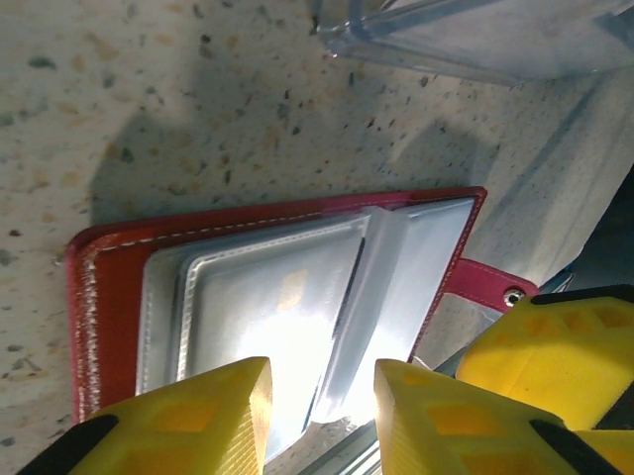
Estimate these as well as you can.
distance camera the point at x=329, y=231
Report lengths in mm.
about 101 mm
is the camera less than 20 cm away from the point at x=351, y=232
yes
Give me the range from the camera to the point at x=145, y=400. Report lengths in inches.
about 2.7 in
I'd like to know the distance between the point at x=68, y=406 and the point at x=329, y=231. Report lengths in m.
about 0.070 m
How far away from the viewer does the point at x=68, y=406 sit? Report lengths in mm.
about 80 mm
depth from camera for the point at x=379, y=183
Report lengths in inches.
about 4.7 in
